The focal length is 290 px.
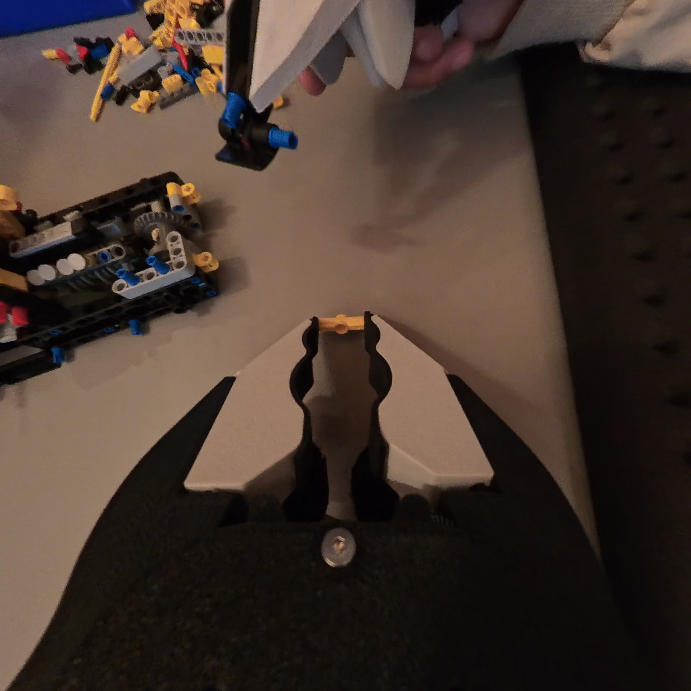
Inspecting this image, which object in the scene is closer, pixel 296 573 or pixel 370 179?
pixel 296 573

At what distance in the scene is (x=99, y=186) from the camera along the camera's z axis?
212mm

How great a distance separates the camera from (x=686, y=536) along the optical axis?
102mm

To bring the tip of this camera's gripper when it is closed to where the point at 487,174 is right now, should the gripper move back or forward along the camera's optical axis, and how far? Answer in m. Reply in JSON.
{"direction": "forward", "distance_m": 0.024}

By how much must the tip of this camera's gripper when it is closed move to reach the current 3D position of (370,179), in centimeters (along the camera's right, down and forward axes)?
(1.6, -9.2, 3.4)

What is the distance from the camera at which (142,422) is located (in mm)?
158

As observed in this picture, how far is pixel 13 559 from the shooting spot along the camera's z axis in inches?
5.70

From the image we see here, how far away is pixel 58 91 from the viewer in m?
0.25

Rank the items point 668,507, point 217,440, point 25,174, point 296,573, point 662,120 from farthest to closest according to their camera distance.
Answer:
point 25,174 > point 662,120 > point 668,507 > point 217,440 > point 296,573

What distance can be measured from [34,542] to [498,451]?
0.22 m

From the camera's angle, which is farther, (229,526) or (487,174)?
(487,174)

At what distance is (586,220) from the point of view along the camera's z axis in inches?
5.63

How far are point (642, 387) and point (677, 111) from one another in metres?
0.15

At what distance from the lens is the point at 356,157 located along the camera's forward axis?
0.19 meters

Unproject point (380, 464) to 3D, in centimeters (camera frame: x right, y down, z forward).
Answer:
(1.0, 3.2, 7.8)

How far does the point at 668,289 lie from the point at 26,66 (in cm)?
51.1

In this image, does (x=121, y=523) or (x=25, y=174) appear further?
(x=25, y=174)

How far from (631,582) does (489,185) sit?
19.7cm

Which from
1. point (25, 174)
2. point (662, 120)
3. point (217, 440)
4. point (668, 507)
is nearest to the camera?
point (217, 440)

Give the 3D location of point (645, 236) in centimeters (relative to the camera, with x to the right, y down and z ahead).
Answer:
(13.8, -5.0, 13.3)

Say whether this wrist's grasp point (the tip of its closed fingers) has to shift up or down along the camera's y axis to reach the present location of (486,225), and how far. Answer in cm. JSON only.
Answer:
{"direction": "up", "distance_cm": 5.5}

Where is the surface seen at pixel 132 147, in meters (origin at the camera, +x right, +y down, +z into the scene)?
(-0.161, -0.150, 0.220)

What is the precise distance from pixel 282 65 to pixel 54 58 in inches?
13.76

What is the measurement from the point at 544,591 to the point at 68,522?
8.11 inches

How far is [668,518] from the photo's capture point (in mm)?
104

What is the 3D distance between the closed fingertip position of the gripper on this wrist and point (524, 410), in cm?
9.7

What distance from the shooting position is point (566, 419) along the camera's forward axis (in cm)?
13.4
